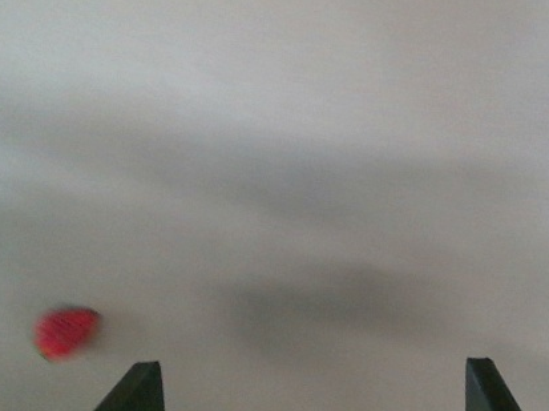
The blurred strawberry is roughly 1.7 inches across.
